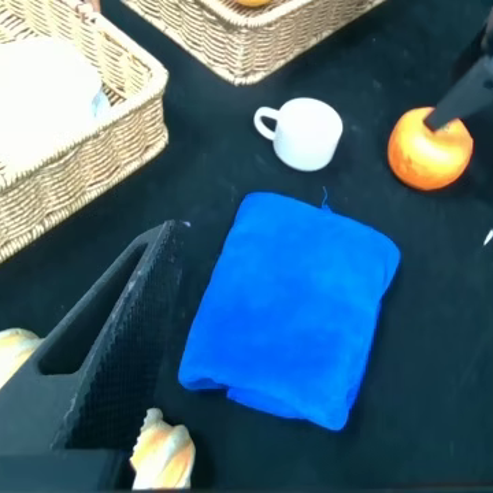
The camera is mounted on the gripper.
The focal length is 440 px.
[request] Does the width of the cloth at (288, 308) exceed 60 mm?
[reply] yes
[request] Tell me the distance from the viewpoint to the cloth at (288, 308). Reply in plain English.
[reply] Depth: 288 mm.
